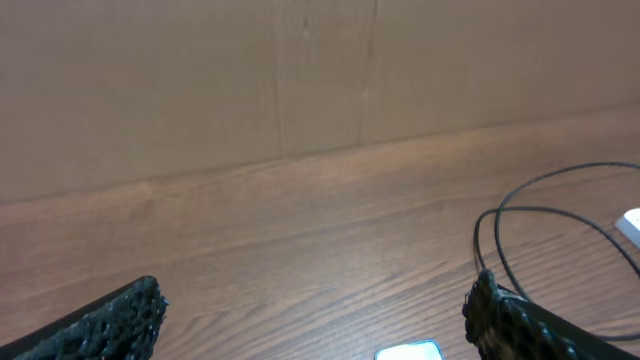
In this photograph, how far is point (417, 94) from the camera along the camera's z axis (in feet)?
1.85

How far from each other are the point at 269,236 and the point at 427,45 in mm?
378

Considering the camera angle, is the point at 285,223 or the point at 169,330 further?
the point at 285,223

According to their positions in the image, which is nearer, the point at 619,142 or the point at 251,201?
the point at 251,201

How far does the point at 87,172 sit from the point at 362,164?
0.45 m

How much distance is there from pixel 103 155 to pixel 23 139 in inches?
3.80

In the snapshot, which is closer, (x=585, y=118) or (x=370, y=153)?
(x=370, y=153)

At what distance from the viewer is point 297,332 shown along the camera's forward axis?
392 millimetres

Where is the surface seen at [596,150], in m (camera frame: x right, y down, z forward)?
(0.526, -0.058, 0.613)

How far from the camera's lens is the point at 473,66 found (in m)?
0.55

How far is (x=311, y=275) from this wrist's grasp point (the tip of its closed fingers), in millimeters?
360

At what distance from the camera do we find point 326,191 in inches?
21.26

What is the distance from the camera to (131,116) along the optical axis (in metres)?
0.47

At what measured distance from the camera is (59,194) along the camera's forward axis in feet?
1.75

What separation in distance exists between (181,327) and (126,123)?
299 millimetres

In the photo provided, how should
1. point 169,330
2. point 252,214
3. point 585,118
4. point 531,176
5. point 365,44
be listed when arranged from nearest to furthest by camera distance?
point 169,330 < point 365,44 < point 252,214 < point 531,176 < point 585,118

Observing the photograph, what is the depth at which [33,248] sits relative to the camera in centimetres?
46.6

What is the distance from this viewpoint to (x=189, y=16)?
394 mm

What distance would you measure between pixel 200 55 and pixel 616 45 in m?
0.72

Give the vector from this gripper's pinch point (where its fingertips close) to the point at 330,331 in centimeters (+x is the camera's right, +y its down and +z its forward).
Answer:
(1.3, 15.0, 29.8)

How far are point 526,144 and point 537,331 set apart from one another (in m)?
0.66

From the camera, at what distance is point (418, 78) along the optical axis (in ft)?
1.77

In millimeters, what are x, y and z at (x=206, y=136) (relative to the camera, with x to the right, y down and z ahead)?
(-184, -71, 523)

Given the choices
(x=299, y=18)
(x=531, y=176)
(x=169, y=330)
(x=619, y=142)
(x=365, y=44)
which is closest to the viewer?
(x=169, y=330)

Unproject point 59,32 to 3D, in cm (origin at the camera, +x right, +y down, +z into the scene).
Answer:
(-30.4, -17.2, 37.4)

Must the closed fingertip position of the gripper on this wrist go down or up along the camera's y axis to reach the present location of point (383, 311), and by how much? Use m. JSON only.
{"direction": "down", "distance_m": 0.132}

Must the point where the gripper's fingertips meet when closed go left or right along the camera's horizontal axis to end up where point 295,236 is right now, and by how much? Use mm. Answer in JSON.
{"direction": "left", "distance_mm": 37}
